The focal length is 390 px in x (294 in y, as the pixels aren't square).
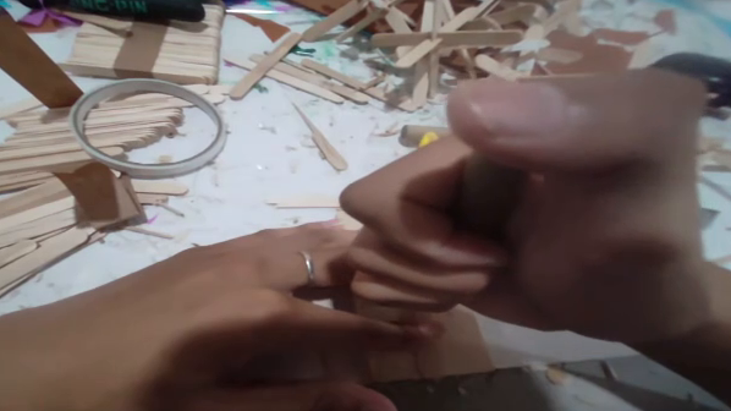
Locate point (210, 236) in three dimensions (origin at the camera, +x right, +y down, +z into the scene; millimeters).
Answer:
(-84, 22, 201)

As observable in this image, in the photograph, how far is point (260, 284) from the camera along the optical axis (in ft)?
0.436

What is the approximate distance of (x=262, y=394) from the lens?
0.119 metres

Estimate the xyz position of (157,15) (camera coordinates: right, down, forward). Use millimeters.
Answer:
(-138, -166, 262)

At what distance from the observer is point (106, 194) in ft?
0.602

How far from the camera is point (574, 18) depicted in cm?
33.7

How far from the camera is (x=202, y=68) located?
0.257 meters

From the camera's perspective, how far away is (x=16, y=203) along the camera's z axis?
0.180 metres

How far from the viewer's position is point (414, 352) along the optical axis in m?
0.166

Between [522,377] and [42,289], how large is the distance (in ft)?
0.783

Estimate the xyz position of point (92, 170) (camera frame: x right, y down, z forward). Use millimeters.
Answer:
(-136, -23, 182)

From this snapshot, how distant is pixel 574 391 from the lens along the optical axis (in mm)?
187

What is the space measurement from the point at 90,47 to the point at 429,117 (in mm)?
230

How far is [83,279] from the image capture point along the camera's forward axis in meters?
0.172
